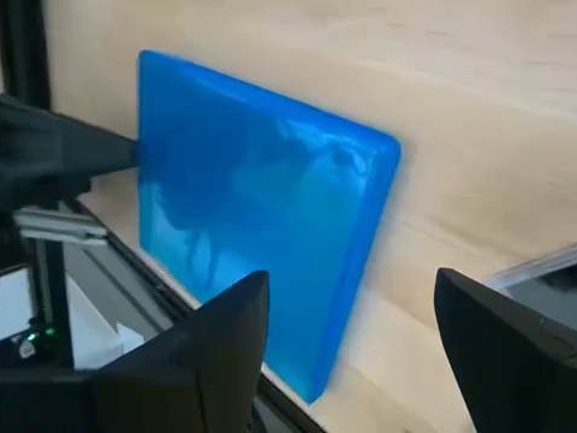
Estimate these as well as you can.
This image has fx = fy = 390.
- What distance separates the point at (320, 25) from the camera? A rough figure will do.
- around 16cm
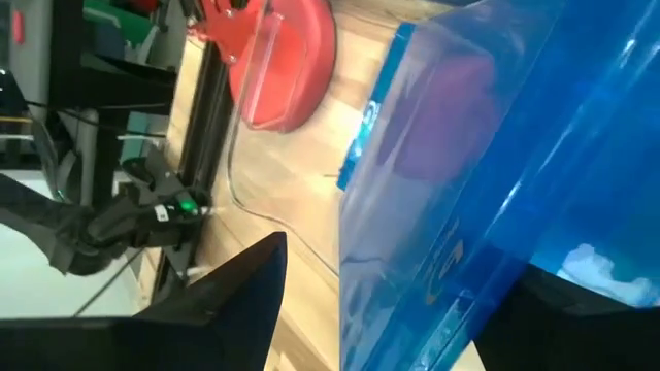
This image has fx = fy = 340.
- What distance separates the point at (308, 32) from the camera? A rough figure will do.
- around 29cm
